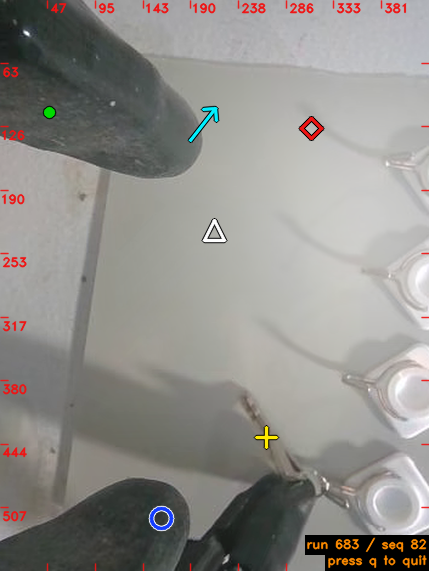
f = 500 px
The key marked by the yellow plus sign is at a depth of 29.0 centimeters.
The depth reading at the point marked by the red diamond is 28.6 centimeters.
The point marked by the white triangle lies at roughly 29.7 centimeters from the camera.
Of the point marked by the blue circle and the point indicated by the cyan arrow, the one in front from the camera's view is the point marked by the blue circle.
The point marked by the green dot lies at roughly 6.9 centimeters from the camera.
